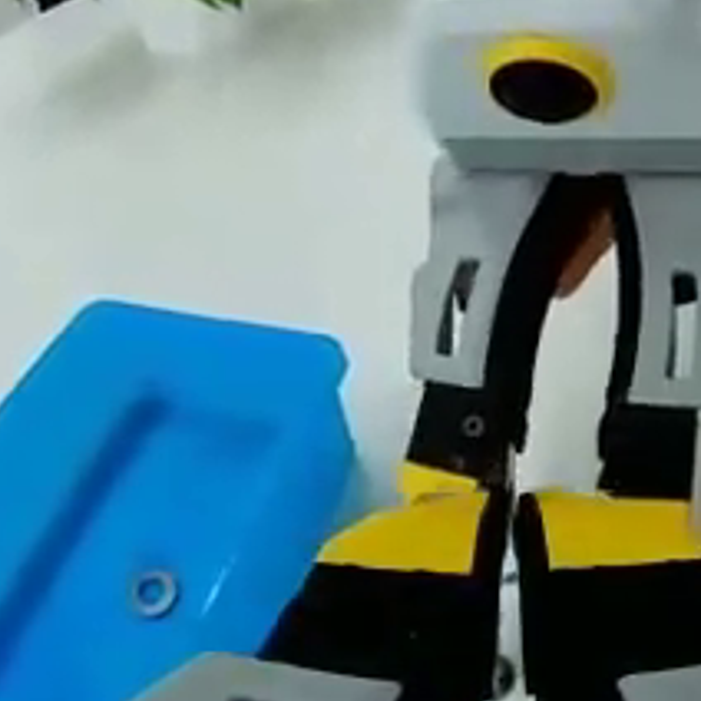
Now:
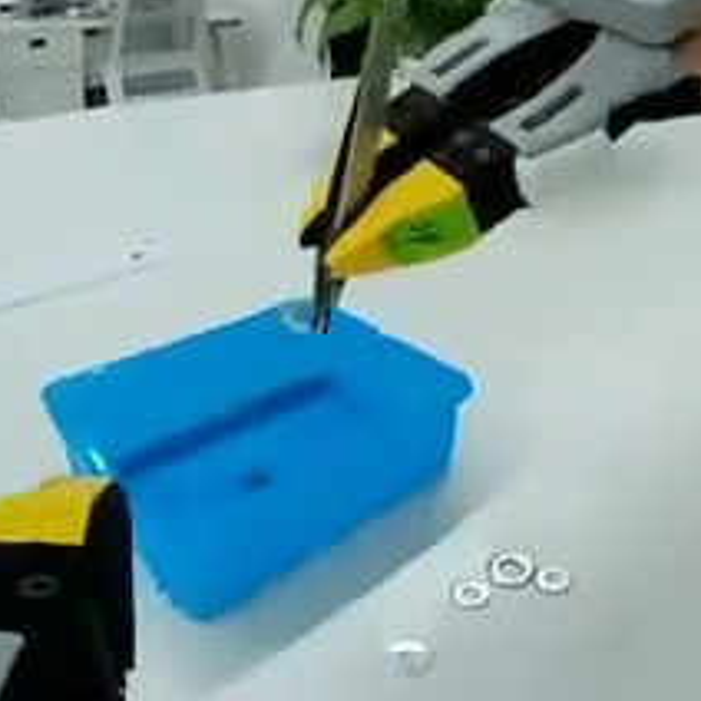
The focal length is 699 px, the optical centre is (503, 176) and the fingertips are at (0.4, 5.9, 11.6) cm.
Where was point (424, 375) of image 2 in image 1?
[276, 354]
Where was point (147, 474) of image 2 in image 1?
[24, 636]
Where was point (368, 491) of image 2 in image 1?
[281, 553]
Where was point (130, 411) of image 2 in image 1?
out of view
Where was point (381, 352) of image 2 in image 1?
[205, 339]
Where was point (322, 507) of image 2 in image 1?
[254, 599]
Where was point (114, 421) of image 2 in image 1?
out of view
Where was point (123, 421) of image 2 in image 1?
out of view
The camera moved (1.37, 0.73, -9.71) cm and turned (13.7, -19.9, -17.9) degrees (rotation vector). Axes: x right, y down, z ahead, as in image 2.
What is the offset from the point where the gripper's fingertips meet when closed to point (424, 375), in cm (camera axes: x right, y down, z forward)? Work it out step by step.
Match in image 1: (276, 354)
Lens distortion: large, but it has little effect on this depth
Corrected for the turn = (276, 354) rotated by (-13.7, 19.9, 17.9) degrees = (445, 482)
Shift in y = 482 - 375 = 107 px
Pixels from centre = 482 - 176 = 306 px
Depth = (focal length * move down - pixels from centre * move ahead) / shift = (699 * 0.73 - 306 * (-9.71)) / 107 = (510.27 - (-2971.26)) / 107 = 3481.53 / 107 = 32.5 cm
Right of the camera ≈ -3.8 cm
Down from the camera ≈ 9.5 cm
From the fingertips = (right, down, depth) - fingertips = (-3.8, 9.5, 32.5) - (0.4, 5.9, 11.6) = (-4.2, 3.6, 20.9) cm
Would the fingertips close on that exact spot? no
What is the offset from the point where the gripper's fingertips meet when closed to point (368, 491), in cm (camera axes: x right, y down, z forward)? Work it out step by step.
Match in image 1: (281, 553)
Lens distortion: large, but it has little effect on this depth
Corrected for the turn = (281, 553) rotated by (-13.7, 19.9, 17.9) degrees = (375, 698)
Shift in y = 698 - 491 = 207 px
Pixels from centre = 698 - 176 = 522 px
Depth = (focal length * move down - pixels from centre * move ahead) / shift = (699 * 0.73 - 522 * (-9.71)) / 207 = (510.27 - (-5068.62)) / 207 = 5578.89 / 207 = 27.0 cm
Right of the camera ≈ -5.7 cm
Down from the camera ≈ 13.3 cm
From the fingertips = (right, down, depth) - fingertips = (-5.7, 13.3, 27.0) - (0.4, 5.9, 11.6) = (-6.1, 7.4, 15.4) cm
Would the fingertips close on that exact spot? no
